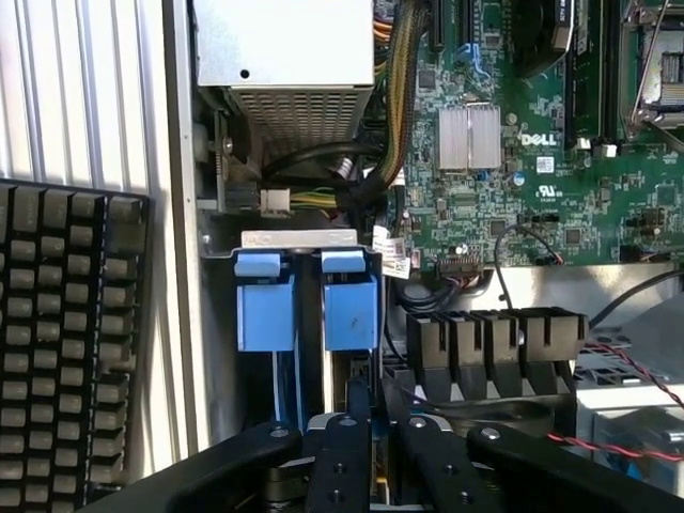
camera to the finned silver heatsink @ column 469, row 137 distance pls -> 0.294 meters or so.
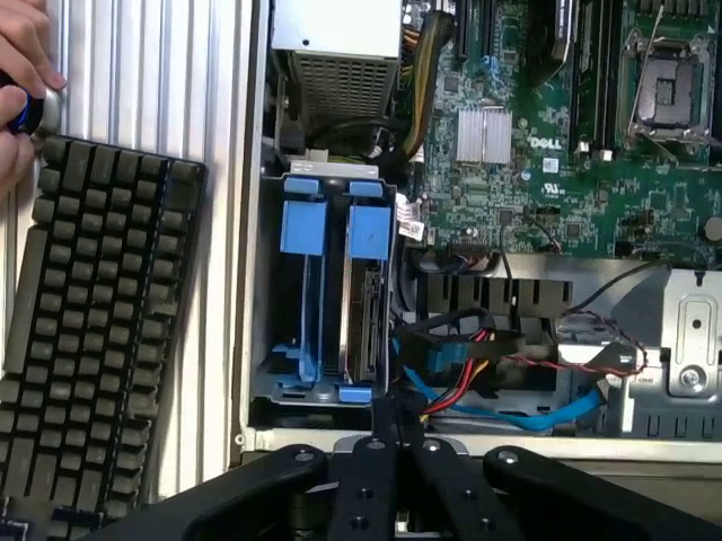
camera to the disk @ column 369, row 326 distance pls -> 0.235 meters or so.
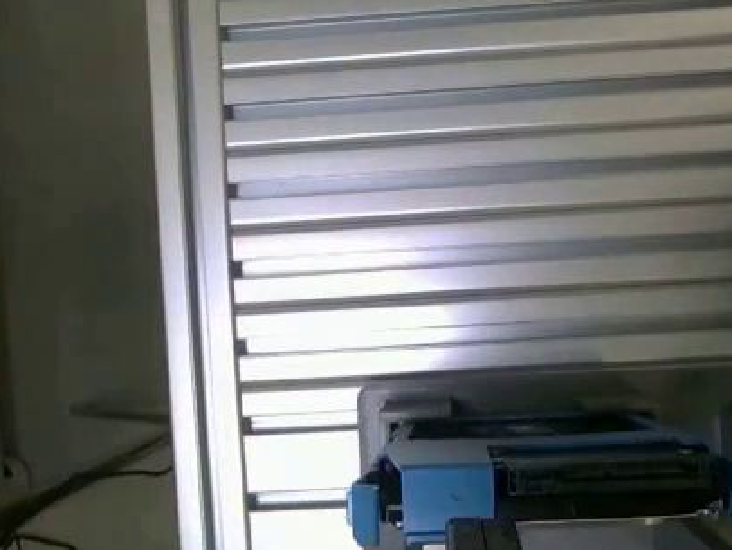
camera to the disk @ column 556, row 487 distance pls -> 0.195 meters or so.
